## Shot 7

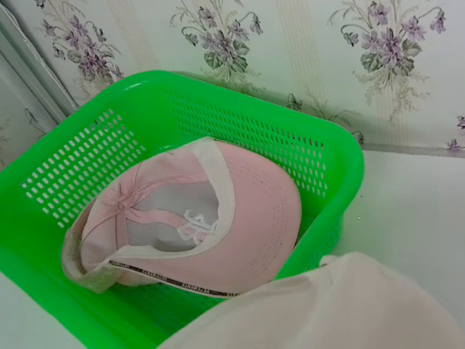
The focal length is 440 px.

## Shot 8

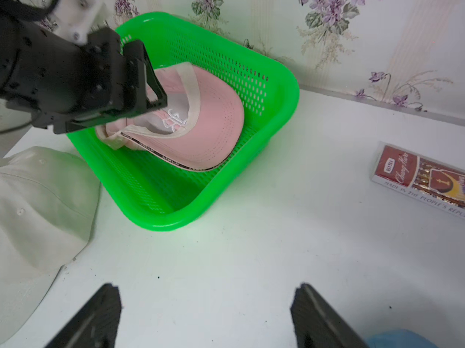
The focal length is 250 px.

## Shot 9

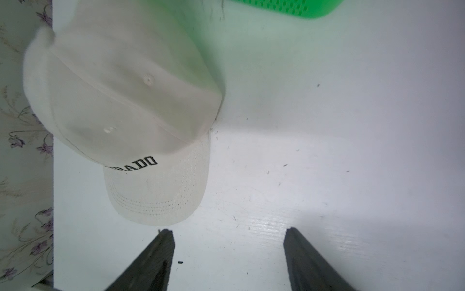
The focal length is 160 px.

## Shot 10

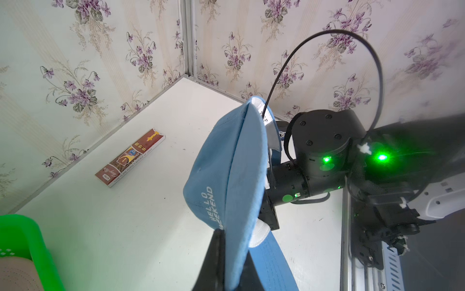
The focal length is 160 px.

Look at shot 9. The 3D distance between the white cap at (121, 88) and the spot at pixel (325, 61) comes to 0.216 m.
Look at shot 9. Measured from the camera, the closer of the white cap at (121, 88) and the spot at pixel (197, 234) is the white cap at (121, 88).
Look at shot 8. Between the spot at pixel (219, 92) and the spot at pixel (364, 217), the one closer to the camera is the spot at pixel (364, 217).
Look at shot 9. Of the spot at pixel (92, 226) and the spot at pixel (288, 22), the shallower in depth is the spot at pixel (288, 22).
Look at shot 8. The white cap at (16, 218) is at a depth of 0.277 m.
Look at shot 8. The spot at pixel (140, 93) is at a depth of 0.204 m.
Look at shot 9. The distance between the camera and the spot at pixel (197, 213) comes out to 0.239 m.
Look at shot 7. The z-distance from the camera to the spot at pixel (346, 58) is 0.491 m.
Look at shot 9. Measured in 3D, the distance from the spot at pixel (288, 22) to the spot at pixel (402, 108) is 0.160 m.
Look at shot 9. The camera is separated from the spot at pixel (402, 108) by 0.181 m.
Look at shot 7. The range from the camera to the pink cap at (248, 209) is 0.489 m.
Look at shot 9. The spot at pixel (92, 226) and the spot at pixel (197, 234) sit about 0.193 m from each other.
